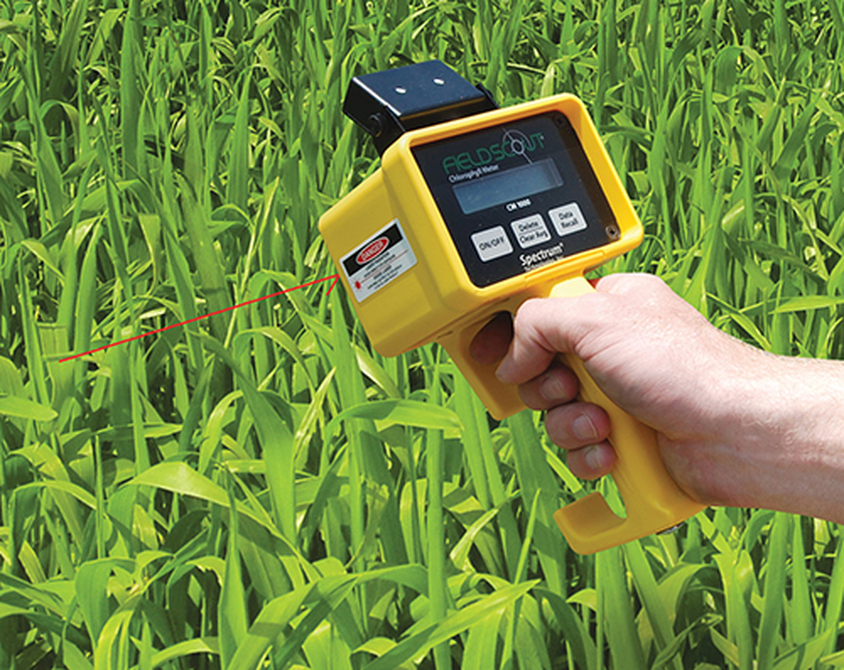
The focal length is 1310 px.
Estimate the true distance between the yellow plastic housing seen at 471,307 and the black sensor head seen at 412,100. Roughly is fine.
About 5 inches.
Is the gap between the camera and the spot at 637,313 smaller than 10 inches?
Nope.
Can you tell if the yellow pistol grip handle is more than 60 inches away from the camera?
Nope.
In this picture, how far from the camera is the handheld meter? Roughly is fine.
About 26 inches.
Please report the distance between the lens and the black sensor head. Roughly is fine.
About 27 inches.
